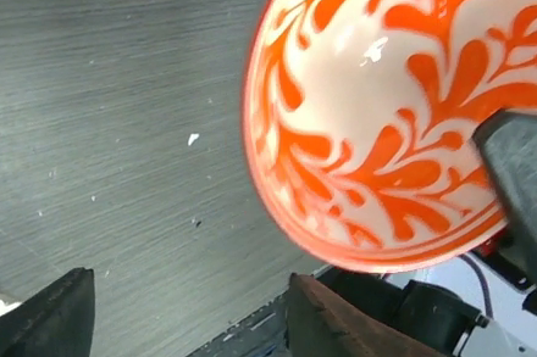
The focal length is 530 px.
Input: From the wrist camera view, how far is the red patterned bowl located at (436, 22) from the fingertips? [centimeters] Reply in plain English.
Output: Estimated at 12.4 cm.
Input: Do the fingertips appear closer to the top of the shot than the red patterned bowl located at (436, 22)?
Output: No.
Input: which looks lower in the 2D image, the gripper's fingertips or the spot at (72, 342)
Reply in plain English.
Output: In the 2D image, the spot at (72, 342) appears lower than the gripper's fingertips.
